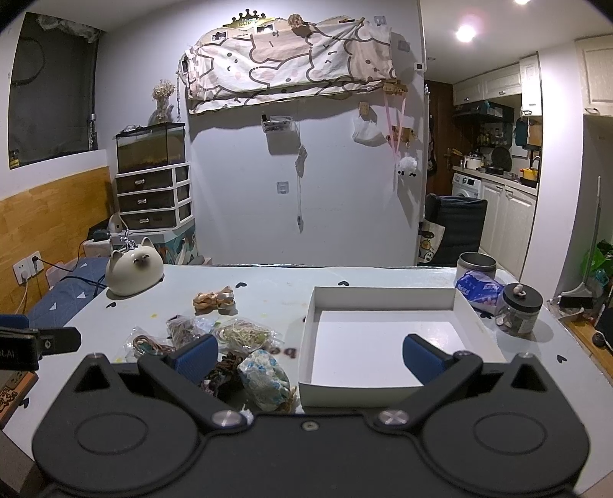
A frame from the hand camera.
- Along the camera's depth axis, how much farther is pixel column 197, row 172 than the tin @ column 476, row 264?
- 24 in.
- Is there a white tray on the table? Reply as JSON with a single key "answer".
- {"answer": "yes"}
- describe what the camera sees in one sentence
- A dark gripper with blue pads faces a white table holding an empty white tray, a pile of bagged items and some canisters, with a kitchen area visible behind on the right.
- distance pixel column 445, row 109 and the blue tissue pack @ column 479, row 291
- 127 in.
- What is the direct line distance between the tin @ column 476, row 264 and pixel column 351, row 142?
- 32 in.
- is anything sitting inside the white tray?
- No, it's empty.
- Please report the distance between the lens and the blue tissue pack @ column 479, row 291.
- 22 in.
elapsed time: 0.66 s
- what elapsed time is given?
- 0.66 s
